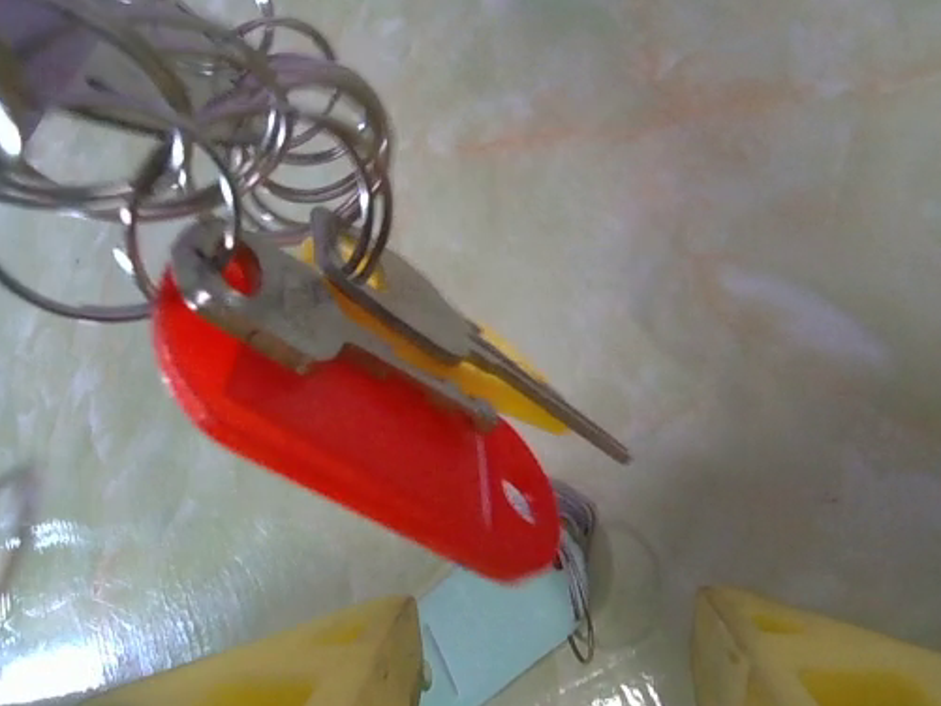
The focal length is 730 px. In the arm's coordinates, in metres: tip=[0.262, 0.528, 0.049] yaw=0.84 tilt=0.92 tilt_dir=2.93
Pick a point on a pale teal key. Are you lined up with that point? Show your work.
Pale teal key: at (485, 629)
Going straight down, the gripper lands at: (657, 616)
Gap right in the image ≈ -0.033 m
Gap up in the image ≈ -0.002 m
Image right, in the arm's axes = (cos(yaw), sin(yaw)) = (cos(0.84), sin(0.84)) = (0.667, 0.745)
Image up, in the arm's axes = (-sin(yaw), cos(yaw)) = (-0.745, 0.667)
Move = gap right × image right + gap up × image up = -0.033 × (0.667, 0.745) + (-0.002) × (-0.745, 0.667) = (-0.021, -0.026) m
Goal = tip + move = (0.262, 0.528) + (-0.021, -0.026) = (0.241, 0.502) m
Distance to move = √((-0.021)² + (-0.026)²) = 0.033 m
Lined up (within 0.02 m)? 0.033 ≥ 0.02, so no
